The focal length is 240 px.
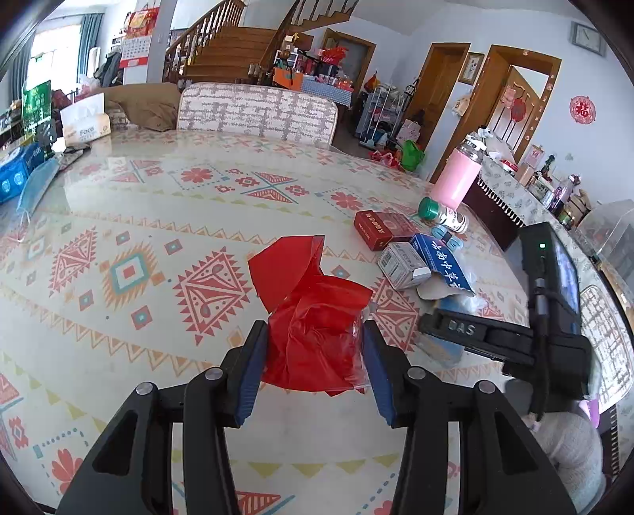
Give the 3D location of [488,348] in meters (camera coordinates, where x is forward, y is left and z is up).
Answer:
(0.112, -0.103, -0.050)

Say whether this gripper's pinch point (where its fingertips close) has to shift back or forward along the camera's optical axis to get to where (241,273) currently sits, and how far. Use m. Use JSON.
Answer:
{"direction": "forward", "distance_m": 0.100}

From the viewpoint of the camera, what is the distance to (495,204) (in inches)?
45.99

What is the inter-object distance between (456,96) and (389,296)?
3020 mm

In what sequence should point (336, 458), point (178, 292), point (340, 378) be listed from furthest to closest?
point (178, 292), point (336, 458), point (340, 378)

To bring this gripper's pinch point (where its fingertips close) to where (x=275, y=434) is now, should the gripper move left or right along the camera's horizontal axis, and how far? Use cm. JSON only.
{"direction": "left", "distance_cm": 2.8}

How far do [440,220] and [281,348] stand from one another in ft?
1.33

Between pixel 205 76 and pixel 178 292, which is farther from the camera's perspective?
pixel 205 76

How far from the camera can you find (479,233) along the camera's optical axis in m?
0.48

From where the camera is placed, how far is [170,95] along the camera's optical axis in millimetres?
442

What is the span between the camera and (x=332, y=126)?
54.6 cm

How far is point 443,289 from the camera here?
0.814 feet

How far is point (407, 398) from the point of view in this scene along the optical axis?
0.219 ft

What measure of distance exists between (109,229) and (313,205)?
28.6cm

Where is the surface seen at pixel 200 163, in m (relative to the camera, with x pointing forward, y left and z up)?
(0.366, 0.201, 0.175)

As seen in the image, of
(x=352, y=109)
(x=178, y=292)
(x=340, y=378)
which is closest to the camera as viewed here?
(x=340, y=378)

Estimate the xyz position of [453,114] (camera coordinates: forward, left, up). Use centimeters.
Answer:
(207.8, -157.3, 171.3)

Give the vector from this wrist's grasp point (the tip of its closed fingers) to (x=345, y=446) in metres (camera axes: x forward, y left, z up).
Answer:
(0.012, -0.022, -0.100)

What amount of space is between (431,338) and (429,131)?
11.389ft

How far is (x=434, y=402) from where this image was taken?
0.194 feet

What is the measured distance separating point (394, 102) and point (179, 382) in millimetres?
4086

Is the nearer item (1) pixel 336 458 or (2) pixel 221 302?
(1) pixel 336 458

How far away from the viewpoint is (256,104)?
1.604 feet

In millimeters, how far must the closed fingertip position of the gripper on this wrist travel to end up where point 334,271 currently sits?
140

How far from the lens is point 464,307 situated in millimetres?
247

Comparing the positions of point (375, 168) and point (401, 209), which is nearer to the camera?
point (401, 209)

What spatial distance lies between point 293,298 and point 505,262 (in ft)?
1.76
